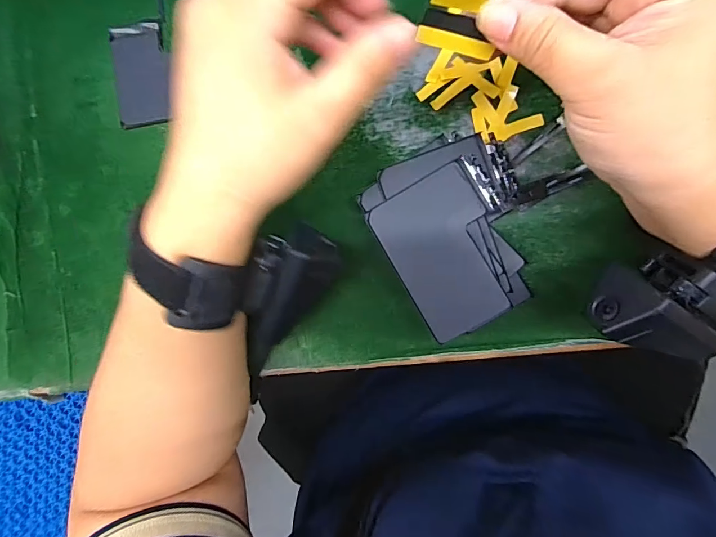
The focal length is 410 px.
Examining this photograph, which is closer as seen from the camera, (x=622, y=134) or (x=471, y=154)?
(x=622, y=134)

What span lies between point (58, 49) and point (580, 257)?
38.4 centimetres

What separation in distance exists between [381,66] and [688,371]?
30.4 cm

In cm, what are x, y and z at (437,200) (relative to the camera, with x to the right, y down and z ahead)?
(4.5, -3.9, 23.2)

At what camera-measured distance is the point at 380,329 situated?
0.874 ft

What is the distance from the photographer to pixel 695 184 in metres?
0.15

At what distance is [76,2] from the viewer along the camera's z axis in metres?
0.29

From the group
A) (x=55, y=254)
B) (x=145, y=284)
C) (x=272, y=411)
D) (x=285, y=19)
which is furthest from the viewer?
(x=272, y=411)

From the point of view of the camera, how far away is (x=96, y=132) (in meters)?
0.29

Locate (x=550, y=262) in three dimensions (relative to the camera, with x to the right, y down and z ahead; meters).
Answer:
(0.118, -0.004, 0.251)

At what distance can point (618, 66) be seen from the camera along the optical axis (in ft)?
0.46

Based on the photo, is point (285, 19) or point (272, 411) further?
point (272, 411)

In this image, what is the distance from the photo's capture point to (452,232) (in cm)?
23.1

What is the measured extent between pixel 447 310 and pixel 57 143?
0.29m

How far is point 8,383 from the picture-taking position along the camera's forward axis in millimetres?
298

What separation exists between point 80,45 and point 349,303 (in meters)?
0.27

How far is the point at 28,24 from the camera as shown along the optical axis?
0.957 feet

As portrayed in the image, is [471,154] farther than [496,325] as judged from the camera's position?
No

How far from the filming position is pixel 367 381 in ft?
1.28

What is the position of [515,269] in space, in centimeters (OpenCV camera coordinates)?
(9.4, 0.1, 24.4)

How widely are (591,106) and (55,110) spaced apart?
338 mm

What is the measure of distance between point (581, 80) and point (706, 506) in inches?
10.18

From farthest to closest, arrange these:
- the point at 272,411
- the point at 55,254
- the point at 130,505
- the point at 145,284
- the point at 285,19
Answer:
the point at 272,411 → the point at 55,254 → the point at 130,505 → the point at 145,284 → the point at 285,19
